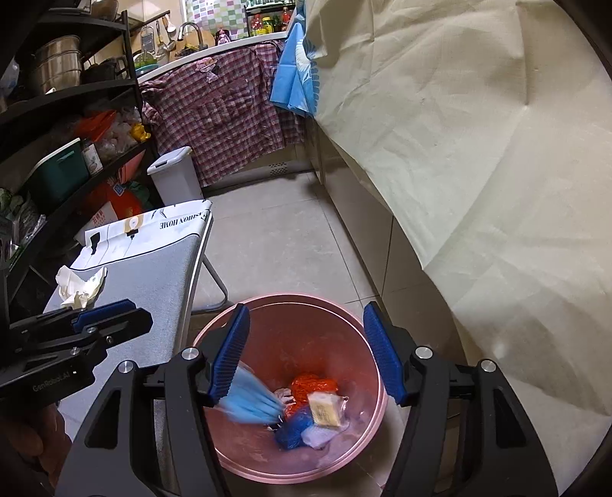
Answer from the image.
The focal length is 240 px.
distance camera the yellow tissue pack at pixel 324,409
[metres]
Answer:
0.348 metres.
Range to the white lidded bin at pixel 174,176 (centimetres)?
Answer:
93.5 centimetres.
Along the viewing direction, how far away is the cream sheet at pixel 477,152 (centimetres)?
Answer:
8.1 centimetres.
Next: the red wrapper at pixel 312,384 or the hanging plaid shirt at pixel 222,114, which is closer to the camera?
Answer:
The red wrapper.
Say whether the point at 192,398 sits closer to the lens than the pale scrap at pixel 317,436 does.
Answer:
Yes.
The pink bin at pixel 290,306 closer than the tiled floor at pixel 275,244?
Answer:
Yes.
